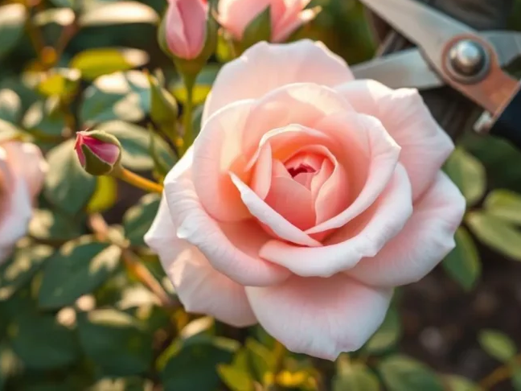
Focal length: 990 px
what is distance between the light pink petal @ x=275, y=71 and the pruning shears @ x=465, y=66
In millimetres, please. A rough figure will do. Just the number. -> 95
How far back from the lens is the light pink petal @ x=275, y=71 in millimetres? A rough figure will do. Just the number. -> 337
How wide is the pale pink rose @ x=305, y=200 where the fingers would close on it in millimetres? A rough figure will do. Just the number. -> 92
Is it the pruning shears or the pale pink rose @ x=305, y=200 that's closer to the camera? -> pale pink rose
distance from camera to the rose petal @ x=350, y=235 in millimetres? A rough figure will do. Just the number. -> 325
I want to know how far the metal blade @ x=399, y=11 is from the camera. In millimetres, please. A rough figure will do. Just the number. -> 410
